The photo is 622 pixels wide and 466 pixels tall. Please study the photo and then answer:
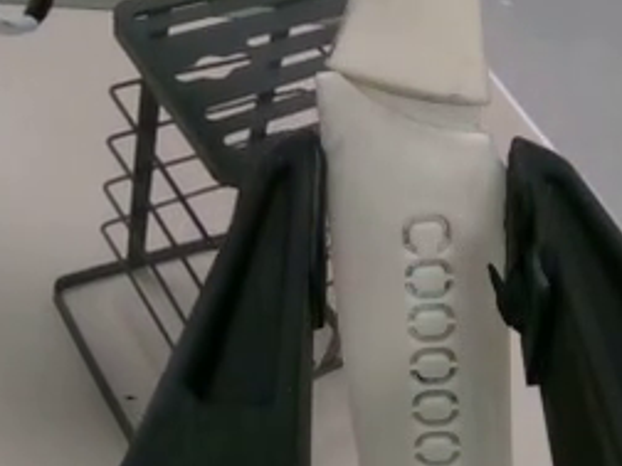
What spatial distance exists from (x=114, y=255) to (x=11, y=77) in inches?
6.68

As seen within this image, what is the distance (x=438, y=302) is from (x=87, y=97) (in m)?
0.486

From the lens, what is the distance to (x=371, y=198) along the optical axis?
11.8 centimetres

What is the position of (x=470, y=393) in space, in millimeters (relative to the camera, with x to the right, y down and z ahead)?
(24, 24, 124)

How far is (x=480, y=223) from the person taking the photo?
0.387 ft

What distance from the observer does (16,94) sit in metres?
0.550

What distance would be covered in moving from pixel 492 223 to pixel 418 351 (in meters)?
0.022

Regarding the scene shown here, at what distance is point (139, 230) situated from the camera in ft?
1.520

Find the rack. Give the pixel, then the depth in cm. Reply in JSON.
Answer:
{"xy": [193, 210], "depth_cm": 50.9}

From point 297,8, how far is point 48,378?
0.229 metres

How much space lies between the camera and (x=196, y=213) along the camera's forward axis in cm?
50.9

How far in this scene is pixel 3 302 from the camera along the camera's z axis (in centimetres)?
44.7

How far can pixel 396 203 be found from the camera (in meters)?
0.118

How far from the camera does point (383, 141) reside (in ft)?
0.381

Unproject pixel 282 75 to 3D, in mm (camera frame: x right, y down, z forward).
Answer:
(-11, -62, 312)
